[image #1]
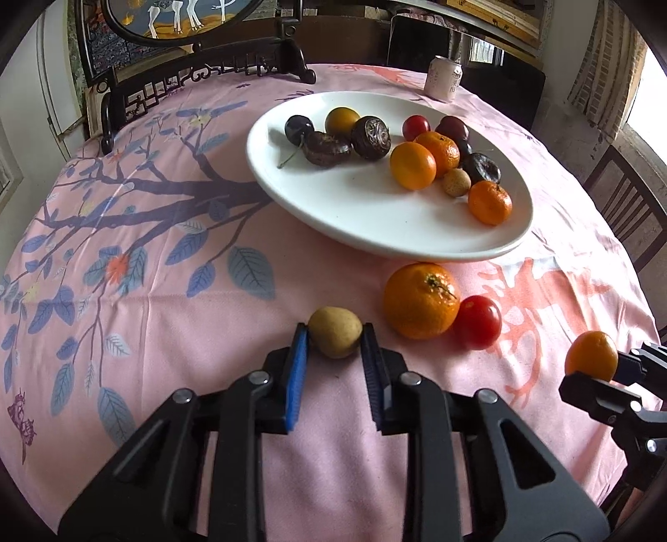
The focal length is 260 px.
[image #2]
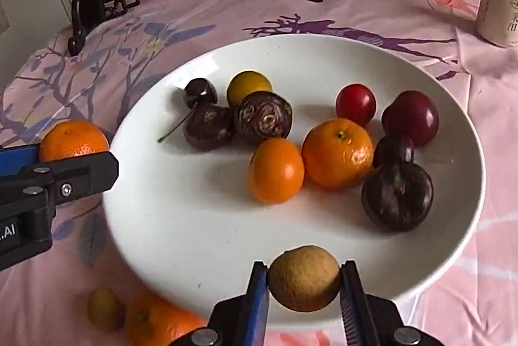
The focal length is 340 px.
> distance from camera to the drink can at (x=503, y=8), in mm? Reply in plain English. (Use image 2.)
Relative to the camera, the drink can at (x=503, y=8) sits at a depth of 318 mm.
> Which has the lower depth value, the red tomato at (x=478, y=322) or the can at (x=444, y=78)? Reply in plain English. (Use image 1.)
Looking at the red tomato at (x=478, y=322) and the can at (x=444, y=78), what sits nearer the lens is the red tomato.
